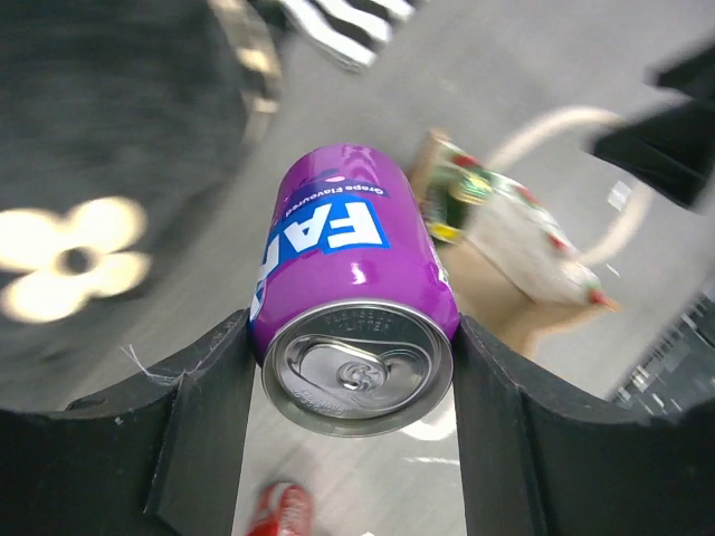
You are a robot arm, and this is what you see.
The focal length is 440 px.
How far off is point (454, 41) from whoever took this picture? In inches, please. 20.9 in
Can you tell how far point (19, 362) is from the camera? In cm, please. 32.0 cm
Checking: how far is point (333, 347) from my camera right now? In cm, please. 11.8 cm
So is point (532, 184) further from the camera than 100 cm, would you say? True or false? False
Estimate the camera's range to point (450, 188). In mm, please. 376 mm
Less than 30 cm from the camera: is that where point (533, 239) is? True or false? False
